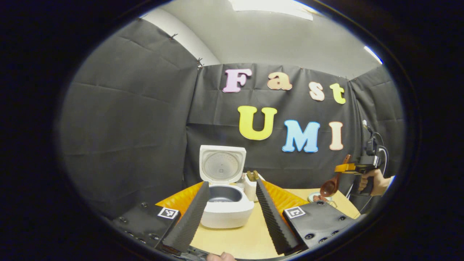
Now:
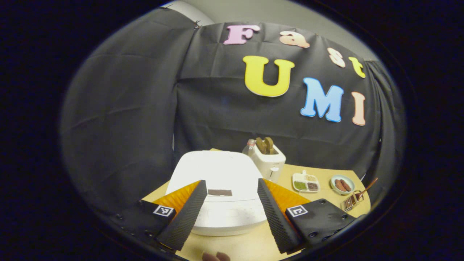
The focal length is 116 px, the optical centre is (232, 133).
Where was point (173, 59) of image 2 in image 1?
[183, 104]
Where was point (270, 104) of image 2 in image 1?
[258, 144]
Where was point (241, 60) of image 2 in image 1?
[236, 109]
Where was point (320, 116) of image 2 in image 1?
[299, 150]
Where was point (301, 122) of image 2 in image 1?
[283, 156]
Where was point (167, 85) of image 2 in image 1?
[179, 127]
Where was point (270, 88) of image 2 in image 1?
[258, 134]
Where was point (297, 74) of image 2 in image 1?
[280, 116]
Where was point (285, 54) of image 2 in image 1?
[270, 101]
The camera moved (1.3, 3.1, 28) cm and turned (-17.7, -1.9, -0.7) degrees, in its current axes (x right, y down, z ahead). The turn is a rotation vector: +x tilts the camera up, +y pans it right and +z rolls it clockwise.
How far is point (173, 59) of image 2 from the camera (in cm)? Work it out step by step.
In image 1: (183, 104)
Lens distortion: too large to triangulate
Depth ≈ 66.1 cm
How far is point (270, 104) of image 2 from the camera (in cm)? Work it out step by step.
In image 1: (258, 144)
Lens distortion: too large to triangulate
Depth ≈ 71.6 cm
